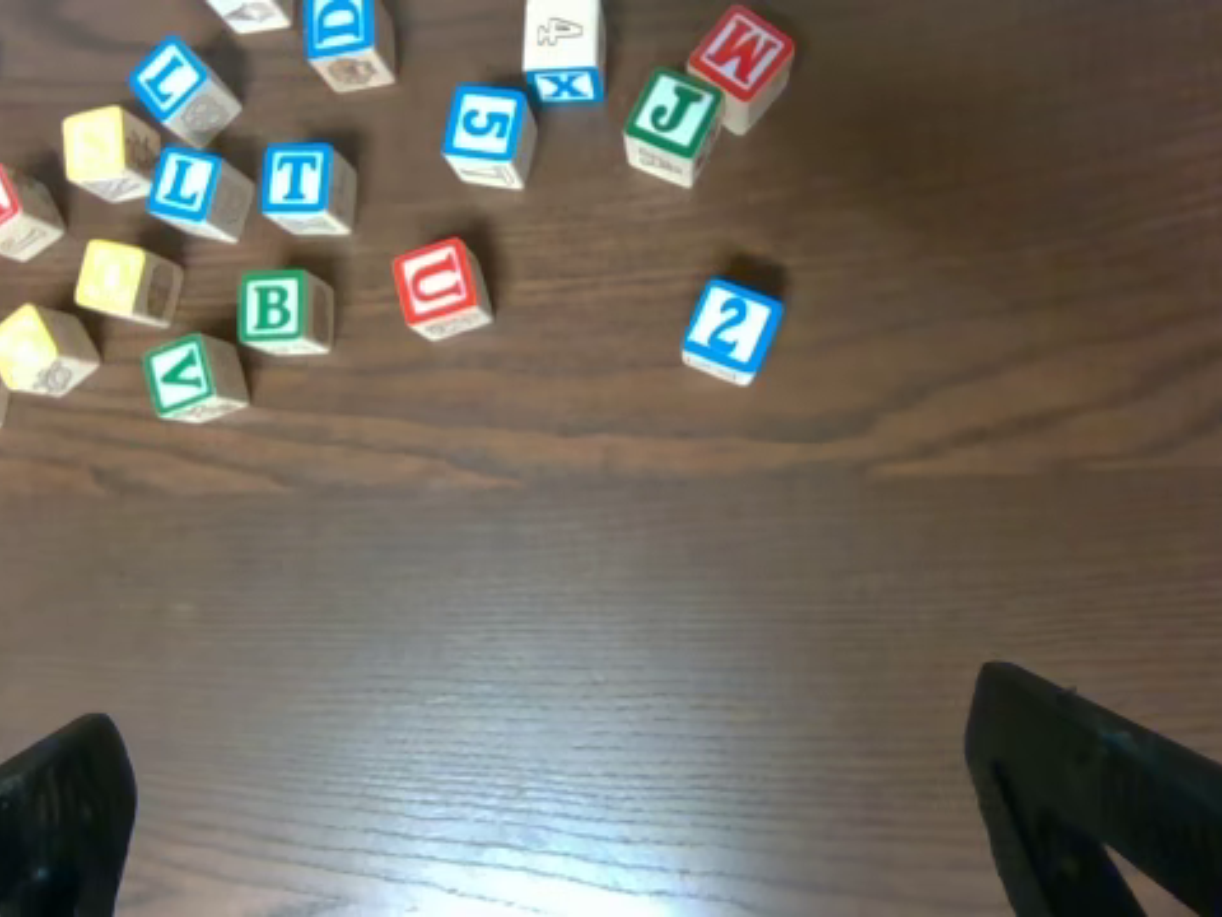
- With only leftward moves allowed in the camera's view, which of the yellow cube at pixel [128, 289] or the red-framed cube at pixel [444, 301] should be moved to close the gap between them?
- the red-framed cube
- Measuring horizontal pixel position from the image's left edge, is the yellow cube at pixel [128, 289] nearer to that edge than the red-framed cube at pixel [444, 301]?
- yes
